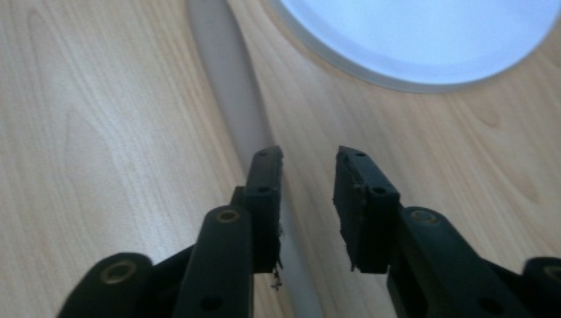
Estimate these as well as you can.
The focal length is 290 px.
Query: Tell me which of the point at 387,229 and the point at 191,135 sits nearer to the lens.
Result: That's the point at 387,229.
Query: Where along the depth axis is the handle located at 221,85, counting from the camera? [inches]
Result: I'd estimate 6.2 in.
Query: Give me the depth of the point at 376,47. [inches]
Result: The camera is 6.4 in from the point at 376,47.
